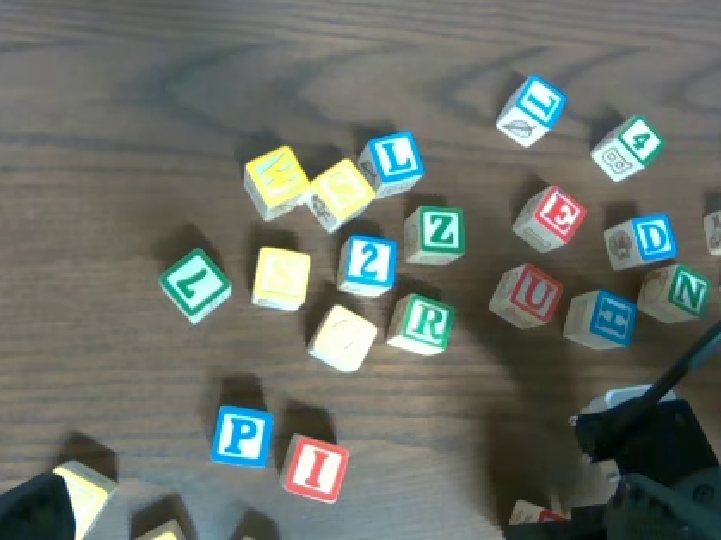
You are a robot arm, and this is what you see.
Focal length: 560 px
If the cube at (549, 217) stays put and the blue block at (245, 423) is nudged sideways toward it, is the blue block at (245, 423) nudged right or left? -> Right.
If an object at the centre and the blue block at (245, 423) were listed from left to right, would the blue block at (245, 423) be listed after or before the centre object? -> Before.
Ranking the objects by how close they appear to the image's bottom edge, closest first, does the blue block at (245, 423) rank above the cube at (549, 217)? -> Yes.
